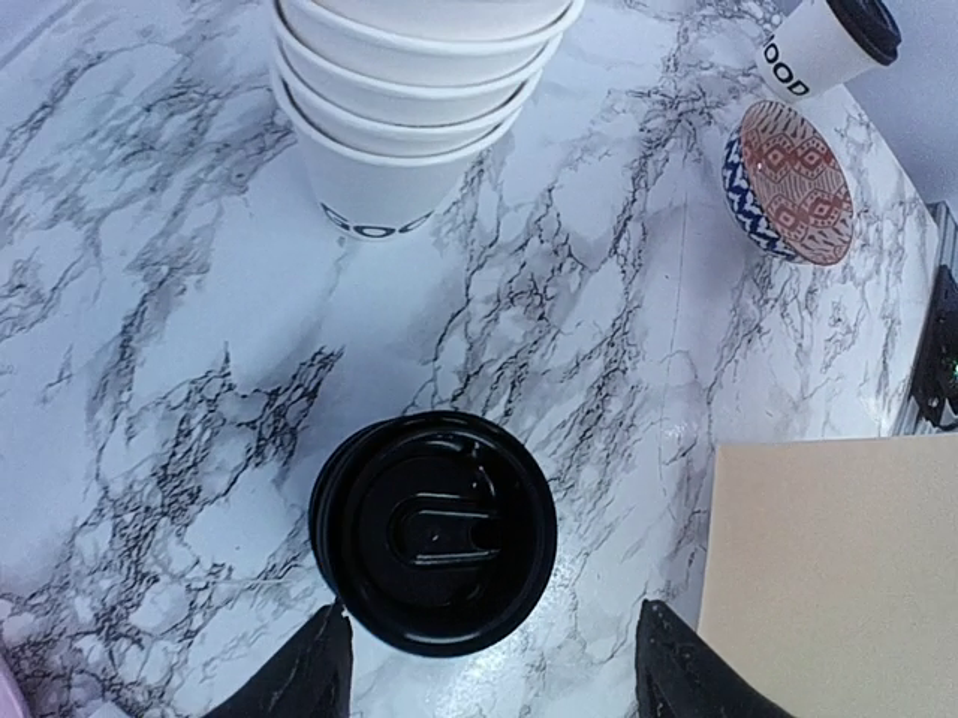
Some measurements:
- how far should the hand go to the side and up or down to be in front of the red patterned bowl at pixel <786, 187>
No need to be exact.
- 0.22 meters to the right, 0.08 meters up
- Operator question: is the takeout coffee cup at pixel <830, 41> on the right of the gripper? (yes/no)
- Yes
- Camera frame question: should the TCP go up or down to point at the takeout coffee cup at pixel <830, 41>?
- Up
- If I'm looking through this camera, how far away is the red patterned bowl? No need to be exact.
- 0.32 meters
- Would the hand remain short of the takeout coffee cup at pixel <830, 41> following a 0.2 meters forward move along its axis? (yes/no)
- Yes
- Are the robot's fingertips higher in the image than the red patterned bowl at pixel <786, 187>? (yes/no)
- No
